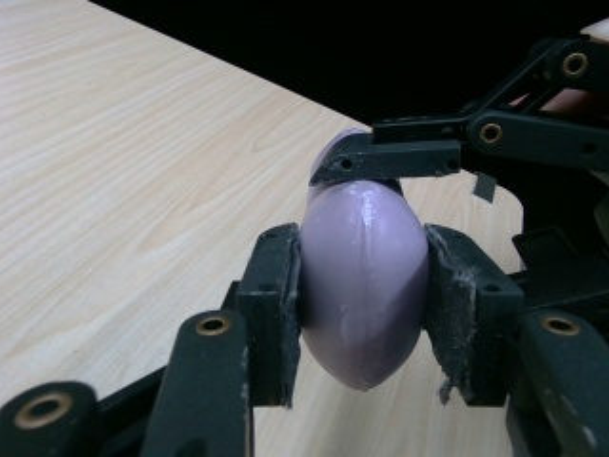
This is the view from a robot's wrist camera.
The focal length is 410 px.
Prompt: Could you figure out which of the soap near 362,258 and point 42,397 is farther away?
Response: soap near 362,258

Prompt: Could you figure out which of point 577,111 and point 474,324 is farther away?
Response: point 577,111

Prompt: Could you figure out which of point 263,256 and point 44,284 is farther away?
Response: point 44,284

Prompt: Could you figure out which of point 86,290 and point 381,278 is farther away?
Response: point 86,290

Prompt: Measure how far point 381,278 and the soap near 362,258 are from each other. (Unit: mm) Digits only.
Response: 6

Prompt: What's the distance between point 44,284 and point 474,324, in mm? Digits only.
Response: 246

